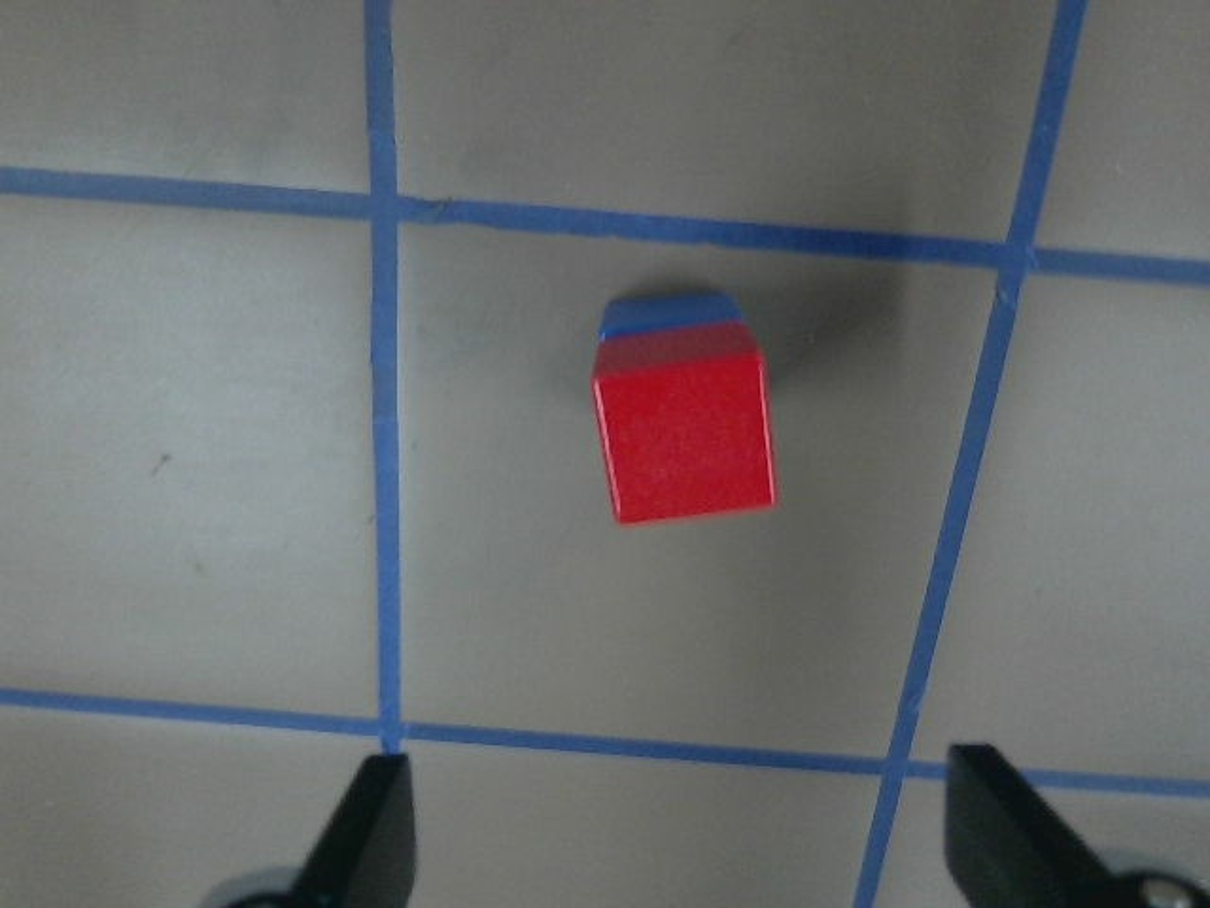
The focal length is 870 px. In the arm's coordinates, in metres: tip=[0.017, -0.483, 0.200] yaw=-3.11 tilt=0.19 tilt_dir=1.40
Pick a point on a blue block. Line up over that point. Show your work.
Blue block: at (649, 313)
Spot straight below the gripper: (658, 455)
Offset right in the picture ≈ -0.004 m
Offset up in the picture ≈ 0.062 m
Picture right, in the arm's axes = (cos(yaw), sin(yaw)) = (cos(-3.11), sin(-3.11)) = (-1.000, -0.032)
Picture up, in the arm's axes = (-sin(yaw), cos(yaw)) = (0.032, -1.000)
Move = offset right × picture right + offset up × picture up = -0.004 × (-1.000, -0.032) + 0.062 × (0.032, -1.000) = (0.006, -0.062) m
Goal = tip + move = (0.017, -0.483) + (0.006, -0.062) = (0.023, -0.545) m
Distance to move = √(0.006² + (-0.062)²) = 0.062 m
Lined up already (within 0.02 m)? 0.062 ≥ 0.02, so no
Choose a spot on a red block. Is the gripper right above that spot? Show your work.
Red block: at (683, 396)
Spot straight below the gripper: (658, 455)
Offset right in the picture ≈ 0.005 m
Offset up in the picture ≈ 0.046 m
Picture right, in the arm's axes = (cos(yaw), sin(yaw)) = (cos(-3.11), sin(-3.11)) = (-1.000, -0.032)
Picture up, in the arm's axes = (-sin(yaw), cos(yaw)) = (0.032, -1.000)
Move = offset right × picture right + offset up × picture up = 0.005 × (-1.000, -0.032) + 0.046 × (0.032, -1.000) = (-0.004, -0.046) m
Goal = tip + move = (0.017, -0.483) + (-0.004, -0.046) = (0.013, -0.529) m
Distance to move = √((-0.004)² + (-0.046)²) = 0.046 m
Lined up (within 0.02 m)? 0.046 ≥ 0.02, so no
